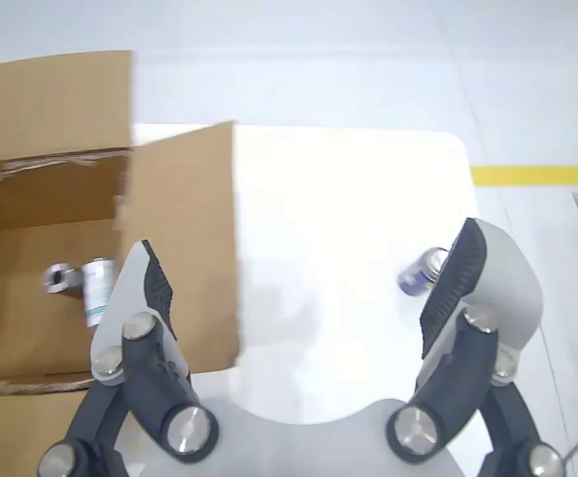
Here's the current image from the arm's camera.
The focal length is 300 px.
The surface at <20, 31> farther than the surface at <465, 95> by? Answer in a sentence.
It's 22 centimeters farther away.
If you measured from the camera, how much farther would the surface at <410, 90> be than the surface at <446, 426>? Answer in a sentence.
My estimate is 127 centimeters.
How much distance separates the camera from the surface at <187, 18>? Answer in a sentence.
I'd say 152 centimeters.
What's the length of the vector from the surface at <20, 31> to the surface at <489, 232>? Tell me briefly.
About 237 centimeters, straight-line.
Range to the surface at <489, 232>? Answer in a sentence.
The depth is 8 centimeters.
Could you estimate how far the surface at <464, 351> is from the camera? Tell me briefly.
Approximately 7 centimeters.
